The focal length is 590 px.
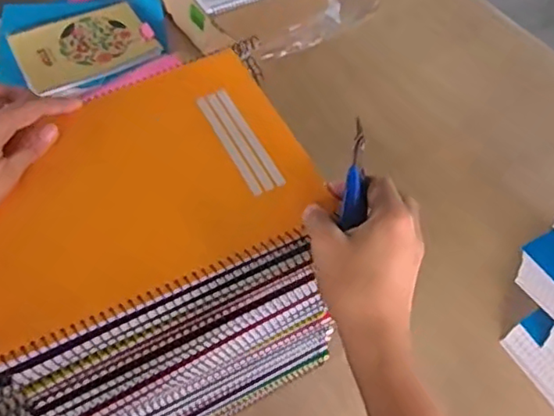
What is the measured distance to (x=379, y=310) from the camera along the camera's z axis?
0.333 meters

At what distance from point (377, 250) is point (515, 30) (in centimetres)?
80.4

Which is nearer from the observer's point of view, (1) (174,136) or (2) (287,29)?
(1) (174,136)

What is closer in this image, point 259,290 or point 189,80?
point 259,290

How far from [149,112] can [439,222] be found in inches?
19.32

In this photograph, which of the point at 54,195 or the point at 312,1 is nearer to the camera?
the point at 54,195

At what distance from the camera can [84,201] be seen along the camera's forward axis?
1.420 feet

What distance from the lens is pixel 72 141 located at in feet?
1.497

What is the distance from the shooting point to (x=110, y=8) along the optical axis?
1.074 meters

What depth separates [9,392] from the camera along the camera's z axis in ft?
1.210

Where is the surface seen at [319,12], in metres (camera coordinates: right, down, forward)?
(0.073, -0.333, 1.009)

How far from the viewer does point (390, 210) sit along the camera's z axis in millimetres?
368

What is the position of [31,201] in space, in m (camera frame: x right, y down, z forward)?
(-0.179, -0.005, 0.425)

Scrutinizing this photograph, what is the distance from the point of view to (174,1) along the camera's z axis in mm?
1052

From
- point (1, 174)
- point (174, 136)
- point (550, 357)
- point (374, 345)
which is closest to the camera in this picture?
point (374, 345)

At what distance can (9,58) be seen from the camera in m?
0.981

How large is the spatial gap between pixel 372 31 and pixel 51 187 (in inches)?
28.73

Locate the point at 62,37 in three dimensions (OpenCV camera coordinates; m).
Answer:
(-0.376, -0.298, 1.024)

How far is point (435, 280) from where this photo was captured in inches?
30.63

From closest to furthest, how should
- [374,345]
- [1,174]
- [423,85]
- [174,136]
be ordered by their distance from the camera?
1. [374,345]
2. [1,174]
3. [174,136]
4. [423,85]

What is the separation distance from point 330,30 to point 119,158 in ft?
2.179

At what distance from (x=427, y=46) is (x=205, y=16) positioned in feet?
1.220

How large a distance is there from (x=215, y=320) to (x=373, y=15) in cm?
76.0
